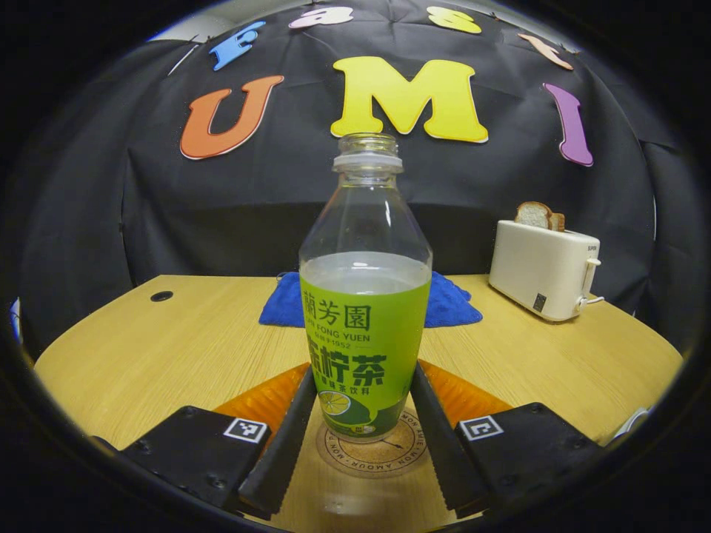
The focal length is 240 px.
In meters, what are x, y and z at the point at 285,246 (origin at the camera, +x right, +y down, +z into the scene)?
(-0.147, -0.047, 0.480)

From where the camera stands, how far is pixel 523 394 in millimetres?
147

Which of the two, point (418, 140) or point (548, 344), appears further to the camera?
point (418, 140)

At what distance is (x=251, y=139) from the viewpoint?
16.36 inches

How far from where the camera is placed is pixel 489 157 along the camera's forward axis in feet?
1.290

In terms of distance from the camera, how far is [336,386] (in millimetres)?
99

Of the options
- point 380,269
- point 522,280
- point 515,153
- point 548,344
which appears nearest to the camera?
point 380,269

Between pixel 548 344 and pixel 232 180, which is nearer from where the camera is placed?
pixel 548 344

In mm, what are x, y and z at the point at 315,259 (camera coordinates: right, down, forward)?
(-16, -3, 91)

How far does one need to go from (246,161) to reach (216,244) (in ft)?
0.750

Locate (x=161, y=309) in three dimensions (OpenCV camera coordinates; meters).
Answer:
(-0.346, 0.082, 0.308)

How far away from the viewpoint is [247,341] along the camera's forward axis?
0.251 m

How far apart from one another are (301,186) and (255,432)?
0.450m

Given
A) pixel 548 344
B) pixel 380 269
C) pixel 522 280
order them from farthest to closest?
pixel 522 280
pixel 548 344
pixel 380 269

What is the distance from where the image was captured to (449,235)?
0.451 metres

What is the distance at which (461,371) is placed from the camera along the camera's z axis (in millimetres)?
198

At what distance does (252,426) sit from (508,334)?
311 mm

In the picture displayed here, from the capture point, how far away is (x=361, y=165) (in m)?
0.089

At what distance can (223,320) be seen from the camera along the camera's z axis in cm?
29.6

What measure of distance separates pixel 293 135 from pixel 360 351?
48.8cm

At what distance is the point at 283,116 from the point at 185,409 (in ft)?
1.838

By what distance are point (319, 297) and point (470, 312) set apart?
0.295 m

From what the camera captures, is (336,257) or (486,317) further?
(486,317)
